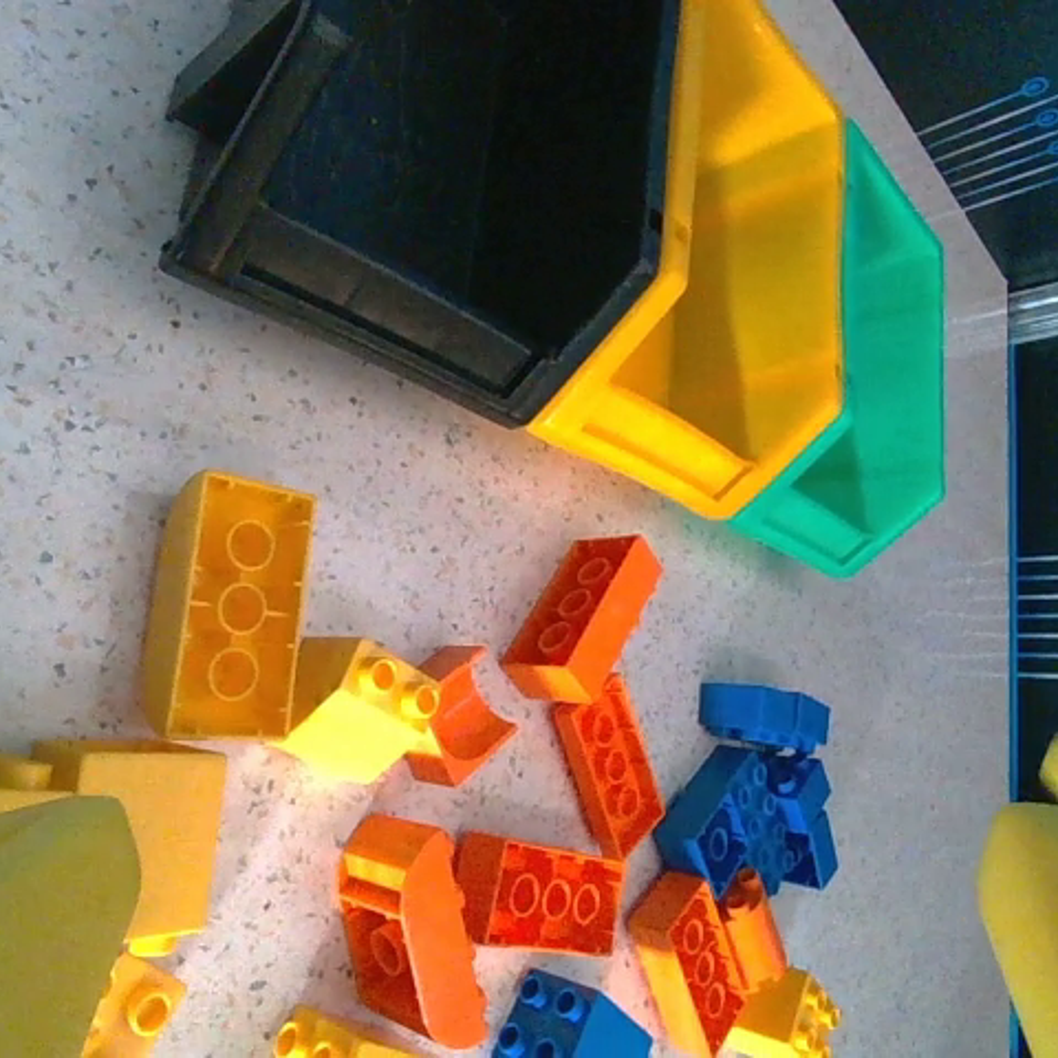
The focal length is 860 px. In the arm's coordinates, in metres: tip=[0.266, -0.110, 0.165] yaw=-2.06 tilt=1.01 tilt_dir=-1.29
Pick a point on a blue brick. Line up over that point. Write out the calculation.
Blue brick: at (754, 715)
Where the gripper would land: (102, 757)
Gap right in the image ≈ 0.268 m
Gap up in the image ≈ -0.002 m
Image right, in the arm's axes = (cos(yaw), sin(yaw)) = (cos(-2.06), sin(-2.06)) = (-0.470, -0.883)
Image up, in the arm's axes = (-sin(yaw), cos(yaw)) = (0.883, -0.470)
Move = gap right × image right + gap up × image up = 0.268 × (-0.470, -0.883) + (-0.002) × (0.883, -0.470) = (-0.128, -0.236) m
Goal = tip + move = (0.266, -0.110) + (-0.128, -0.236) = (0.138, -0.346) m
Distance to move = √((-0.128)² + (-0.236)²) = 0.268 m
Lined up to begin with (within 0.02 m)? 0.268 ≥ 0.02, so no
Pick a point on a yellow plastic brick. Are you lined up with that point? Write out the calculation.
Yellow plastic brick: at (230, 571)
Where the gripper would land: (102, 757)
Gap right in the image ≈ 0.032 m
Gap up in the image ≈ 0.042 m
Image right, in the arm's axes = (cos(yaw), sin(yaw)) = (cos(-2.06), sin(-2.06)) = (-0.470, -0.883)
Image up, in the arm's axes = (-sin(yaw), cos(yaw)) = (0.883, -0.470)
Move = gap right × image right + gap up × image up = 0.032 × (-0.470, -0.883) + 0.042 × (0.883, -0.470) = (0.022, -0.048) m
Goal = tip + move = (0.266, -0.110) + (0.022, -0.048) = (0.288, -0.158) m
Distance to move = √(0.022² + (-0.048)²) = 0.053 m
Lined up (within 0.02 m)? 0.053 ≥ 0.02, so no
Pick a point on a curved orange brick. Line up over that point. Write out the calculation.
Curved orange brick: at (402, 902)
Where the gripper would land: (102, 757)
Gap right in the image ≈ 0.079 m
Gap up in the image ≈ -0.043 m
Image right, in the arm's axes = (cos(yaw), sin(yaw)) = (cos(-2.06), sin(-2.06)) = (-0.470, -0.883)
Image up, in the arm's axes = (-sin(yaw), cos(yaw)) = (0.883, -0.470)
Move = gap right × image right + gap up × image up = 0.079 × (-0.470, -0.883) + (-0.043) × (0.883, -0.470) = (-0.075, -0.050) m
Goal = tip + move = (0.266, -0.110) + (-0.075, -0.050) = (0.191, -0.160) m
Distance to move = √((-0.075)² + (-0.050)²) = 0.090 m
Lined up to begin with (within 0.02 m)? 0.090 ≥ 0.02, so no
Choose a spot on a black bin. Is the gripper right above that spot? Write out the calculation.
Black bin: at (426, 177)
Where the gripper would land: (102, 757)
Gap right in the image ≈ 0.100 m
Gap up in the image ≈ 0.184 m
Image right, in the arm's axes = (cos(yaw), sin(yaw)) = (cos(-2.06), sin(-2.06)) = (-0.470, -0.883)
Image up, in the arm's axes = (-sin(yaw), cos(yaw)) = (0.883, -0.470)
Move = gap right × image right + gap up × image up = 0.100 × (-0.470, -0.883) + 0.184 × (0.883, -0.470) = (0.115, -0.175) m
Goal = tip + move = (0.266, -0.110) + (0.115, -0.175) = (0.381, -0.285) m
Distance to move = √(0.115² + (-0.175)²) = 0.209 m
Lined up (within 0.02 m)? 0.209 ≥ 0.02, so no
